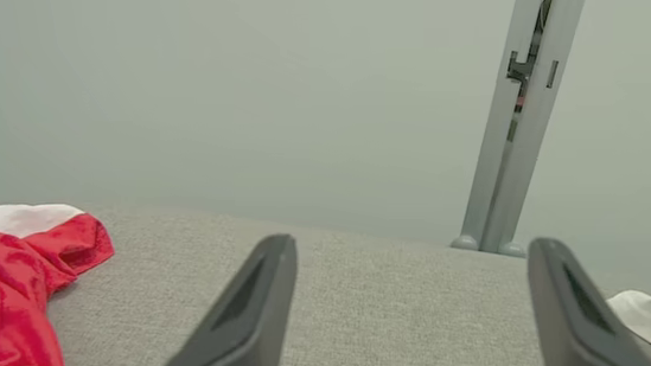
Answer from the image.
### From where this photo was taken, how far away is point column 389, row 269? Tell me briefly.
0.433 meters from the camera.

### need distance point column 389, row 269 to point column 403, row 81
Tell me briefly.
Around 0.364 meters, point to point.

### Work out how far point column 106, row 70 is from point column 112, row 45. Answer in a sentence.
I'd say 0.033 meters.

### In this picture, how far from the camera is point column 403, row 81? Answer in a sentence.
I'd say 0.737 meters.

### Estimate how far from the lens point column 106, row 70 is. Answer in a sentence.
Point column 106, row 70 sits about 0.762 meters away.

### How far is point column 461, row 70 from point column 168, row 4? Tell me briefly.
About 0.362 meters apart.

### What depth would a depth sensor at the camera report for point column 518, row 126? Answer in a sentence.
The depth is 0.746 meters.

